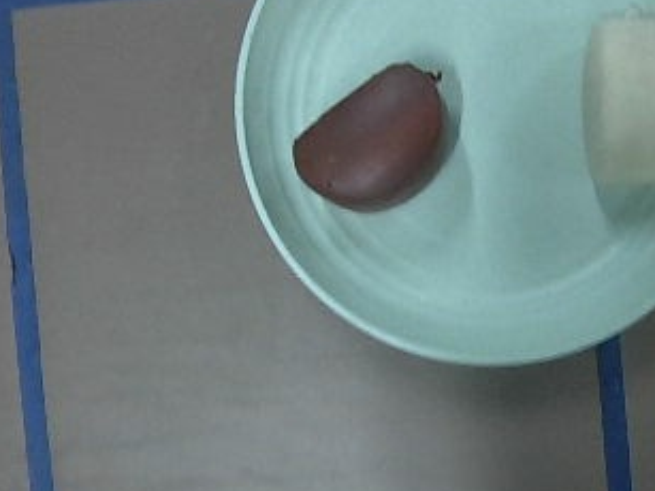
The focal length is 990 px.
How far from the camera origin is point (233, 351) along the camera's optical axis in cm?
41.4

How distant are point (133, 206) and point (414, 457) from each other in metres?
0.157

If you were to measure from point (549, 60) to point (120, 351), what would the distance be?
0.699ft

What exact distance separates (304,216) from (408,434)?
99mm

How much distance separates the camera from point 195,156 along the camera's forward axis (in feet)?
1.372

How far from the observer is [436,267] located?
0.399 m

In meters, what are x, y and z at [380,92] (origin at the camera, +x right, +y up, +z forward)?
(0.020, 0.056, 0.367)

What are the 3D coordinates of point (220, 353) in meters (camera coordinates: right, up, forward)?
(-0.044, -0.045, 0.414)

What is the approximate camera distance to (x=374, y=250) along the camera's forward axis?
1.319 ft

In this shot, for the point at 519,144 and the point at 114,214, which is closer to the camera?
the point at 519,144

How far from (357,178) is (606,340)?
12.2 centimetres

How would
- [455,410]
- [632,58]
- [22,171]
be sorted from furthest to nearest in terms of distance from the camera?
[22,171], [455,410], [632,58]

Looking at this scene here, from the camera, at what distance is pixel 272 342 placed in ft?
1.349

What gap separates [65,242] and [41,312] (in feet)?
0.102

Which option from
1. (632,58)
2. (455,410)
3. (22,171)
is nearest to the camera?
(632,58)

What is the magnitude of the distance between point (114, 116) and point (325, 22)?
0.097 m

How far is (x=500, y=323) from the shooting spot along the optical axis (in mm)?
385

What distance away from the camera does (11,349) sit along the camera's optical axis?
428 millimetres

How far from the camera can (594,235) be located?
1.275 ft

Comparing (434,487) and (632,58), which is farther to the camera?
(434,487)

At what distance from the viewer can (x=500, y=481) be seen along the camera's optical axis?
1.297 ft

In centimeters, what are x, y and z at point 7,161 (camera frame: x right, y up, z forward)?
(-13.3, 3.5, 43.0)
